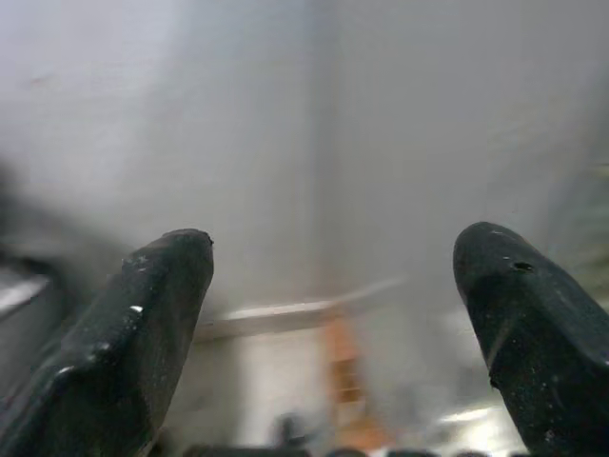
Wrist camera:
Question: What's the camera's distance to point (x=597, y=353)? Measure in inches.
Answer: Roughly 2.2 inches from the viewpoint.

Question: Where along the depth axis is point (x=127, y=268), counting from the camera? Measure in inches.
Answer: It's about 2.8 inches away.

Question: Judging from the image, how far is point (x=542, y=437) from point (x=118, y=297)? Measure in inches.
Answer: About 3.0 inches, straight-line.

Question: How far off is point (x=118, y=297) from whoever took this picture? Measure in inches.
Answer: The camera is 2.5 inches from point (x=118, y=297).

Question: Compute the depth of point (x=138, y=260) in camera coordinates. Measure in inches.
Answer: Around 2.9 inches.

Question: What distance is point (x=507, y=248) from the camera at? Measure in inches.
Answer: I'd estimate 3.2 inches.

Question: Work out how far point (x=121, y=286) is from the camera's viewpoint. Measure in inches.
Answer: I'd say 2.6 inches.

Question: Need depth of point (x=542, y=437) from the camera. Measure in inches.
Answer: Close to 2.6 inches.

